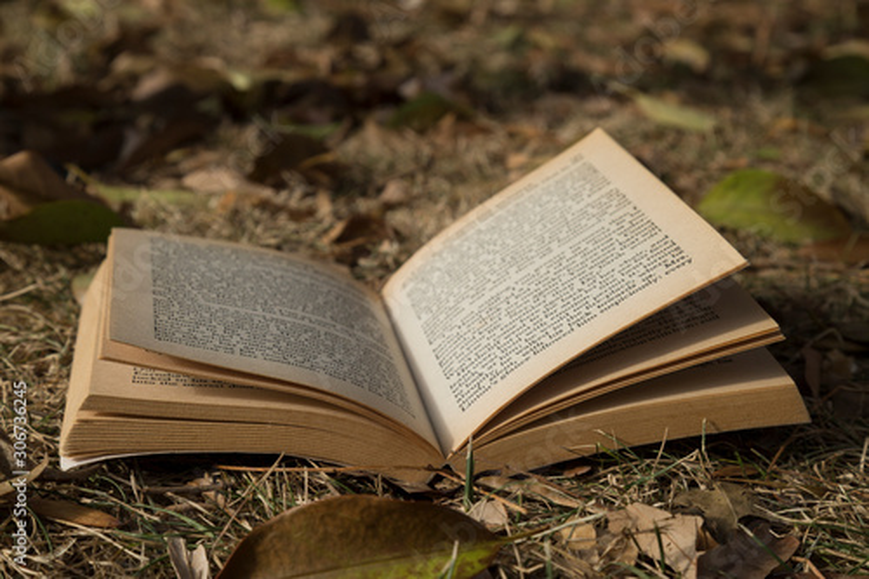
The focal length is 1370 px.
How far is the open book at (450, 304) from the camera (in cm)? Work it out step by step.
Edges: (60, 454), (780, 327)
Real size: about 22.3 cm
Apparent size = sqrt((780 - 60)^2 + (454 - 327)^2) = 731 px
Depth = focal length * real size / apparent size = 1370 * 22.3 / 731 = 41.8 cm
